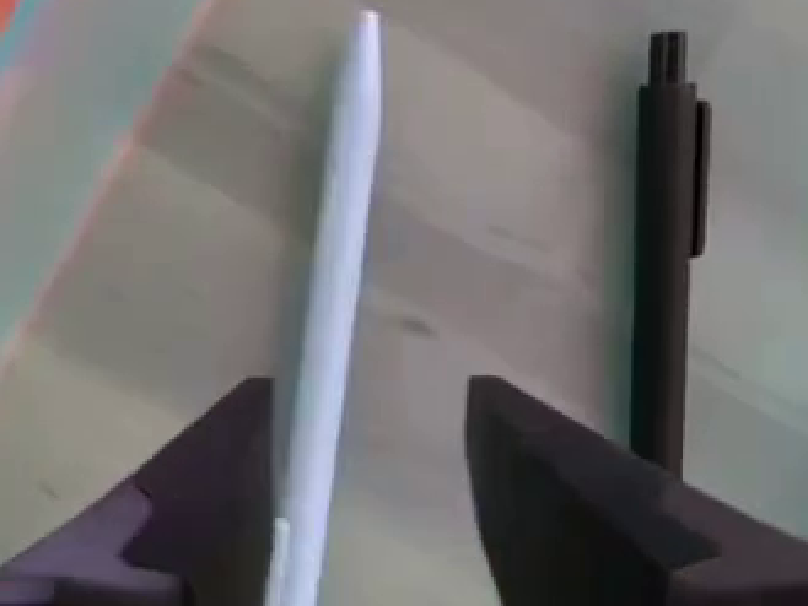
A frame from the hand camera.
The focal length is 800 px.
Question: Suppose the black pen near 666,251 is moved to where the white pen near 337,222 now sits. Which way does it go in the image, left or right?
Answer: left

Question: If the hand sits mid-frame, which side of it, right or left, has more room to spare because of the black pen near 666,251?
Answer: left

